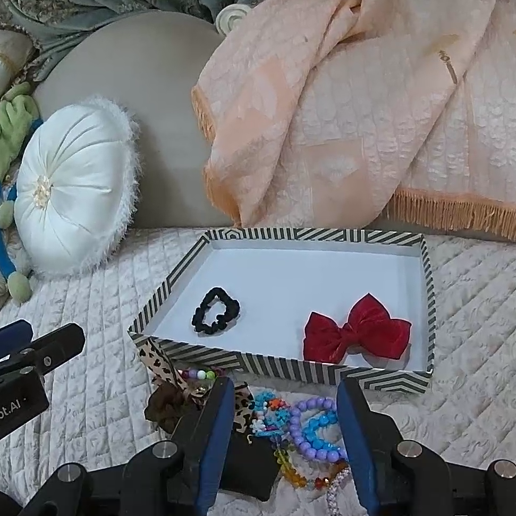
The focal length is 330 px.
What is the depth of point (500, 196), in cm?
37.4
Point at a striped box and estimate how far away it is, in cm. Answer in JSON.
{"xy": [181, 353], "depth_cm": 34.3}
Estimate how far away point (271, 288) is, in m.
0.428
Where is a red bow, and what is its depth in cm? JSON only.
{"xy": [385, 336], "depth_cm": 30.7}
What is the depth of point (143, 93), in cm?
50.9
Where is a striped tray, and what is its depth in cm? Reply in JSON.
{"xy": [284, 273], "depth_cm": 44.5}
